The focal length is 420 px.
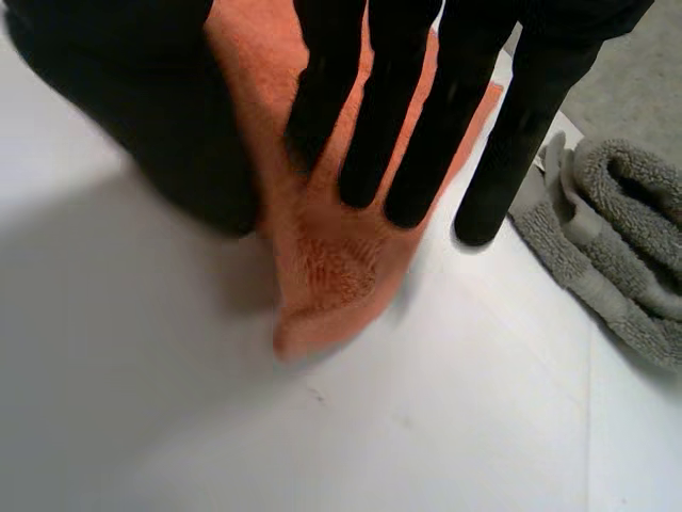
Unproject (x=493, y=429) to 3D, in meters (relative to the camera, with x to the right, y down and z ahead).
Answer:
(0.061, 0.069, 0.164)

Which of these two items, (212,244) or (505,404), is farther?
(505,404)

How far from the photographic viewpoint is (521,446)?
16.8cm

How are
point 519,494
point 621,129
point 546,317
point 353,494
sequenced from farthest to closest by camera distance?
1. point 621,129
2. point 546,317
3. point 519,494
4. point 353,494

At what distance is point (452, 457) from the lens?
0.145 metres

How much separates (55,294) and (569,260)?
264 mm

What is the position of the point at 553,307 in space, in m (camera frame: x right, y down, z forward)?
(0.128, 0.033, 0.246)

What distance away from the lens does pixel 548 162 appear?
1.088 ft

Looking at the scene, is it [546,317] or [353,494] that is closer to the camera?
[353,494]

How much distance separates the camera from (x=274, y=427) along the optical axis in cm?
11.5

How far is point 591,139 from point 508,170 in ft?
0.715

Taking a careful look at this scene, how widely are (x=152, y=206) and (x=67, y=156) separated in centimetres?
2.7

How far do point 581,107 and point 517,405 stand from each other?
582 millimetres

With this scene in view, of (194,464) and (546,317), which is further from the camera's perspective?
(546,317)

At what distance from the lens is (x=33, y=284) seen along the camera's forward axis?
0.100 metres

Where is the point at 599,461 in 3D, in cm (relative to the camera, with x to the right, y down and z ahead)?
(12.2, 9.7, 19.3)

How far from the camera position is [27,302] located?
0.320 ft

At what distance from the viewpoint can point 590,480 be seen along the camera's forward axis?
18.2 centimetres

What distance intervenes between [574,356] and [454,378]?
10.7 cm

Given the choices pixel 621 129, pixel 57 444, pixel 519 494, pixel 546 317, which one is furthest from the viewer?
pixel 621 129

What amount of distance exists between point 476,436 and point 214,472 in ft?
0.328

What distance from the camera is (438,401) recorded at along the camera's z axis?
155 millimetres

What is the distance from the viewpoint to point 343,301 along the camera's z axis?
13.6 cm
